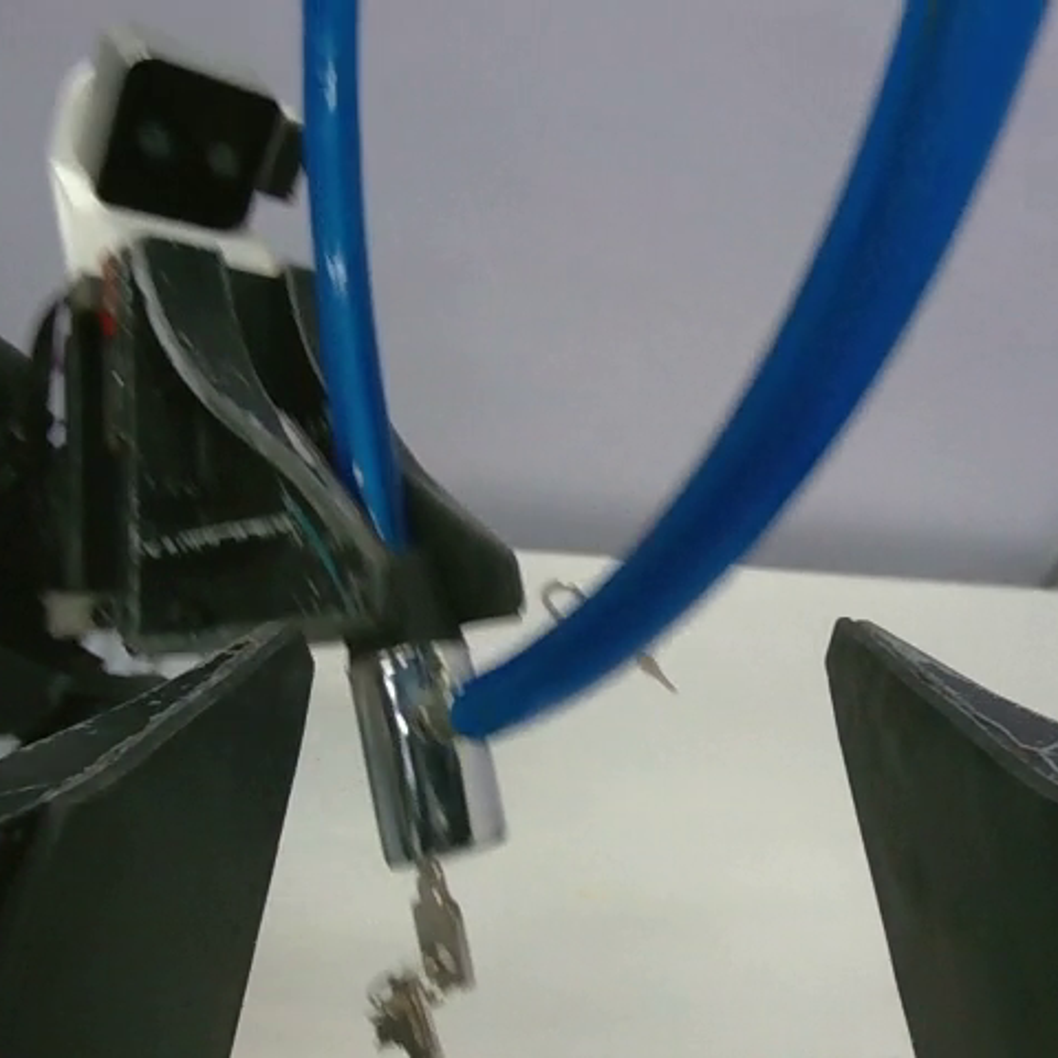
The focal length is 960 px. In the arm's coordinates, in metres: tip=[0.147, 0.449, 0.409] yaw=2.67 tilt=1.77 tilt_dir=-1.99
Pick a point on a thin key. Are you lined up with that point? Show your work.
Thin key: at (437, 913)
Where the gripper would land if lowered straight down: (515, 812)
Gap right in the image ≈ -0.012 m
Gap up in the image ≈ -0.013 m
Image right, in the arm's axes = (cos(yaw), sin(yaw)) = (cos(2.67), sin(2.67)) = (-0.891, 0.454)
Image up, in the arm's axes = (-sin(yaw), cos(yaw)) = (-0.454, -0.891)
Move = gap right · image right + gap up · image up = -0.012 · (-0.891, 0.454) + (-0.013) · (-0.454, -0.891) = (0.017, 0.006) m
New position = tip + move = (0.147, 0.449) + (0.017, 0.006) = (0.164, 0.455) m
Length of the move = √(0.017² + 0.006²) = 0.018 m
Lined up (within 0.02 m)? 0.018 < 0.02, so yes
